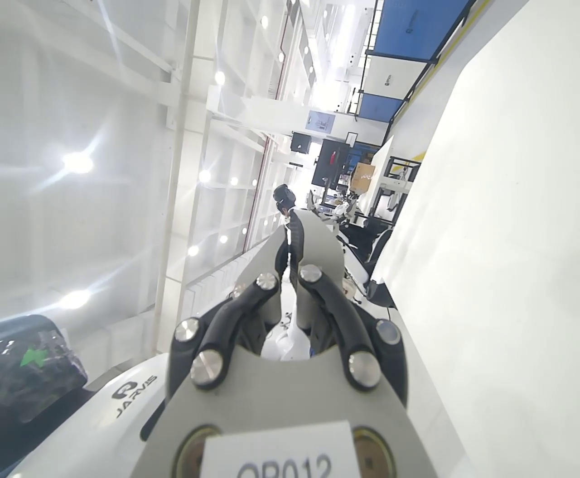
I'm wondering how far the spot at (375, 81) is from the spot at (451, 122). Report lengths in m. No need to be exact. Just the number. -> 4.2
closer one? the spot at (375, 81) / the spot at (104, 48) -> spot at (104, 48)
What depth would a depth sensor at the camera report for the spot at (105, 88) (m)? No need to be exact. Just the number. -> 2.9
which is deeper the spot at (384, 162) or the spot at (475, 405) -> spot at (384, 162)
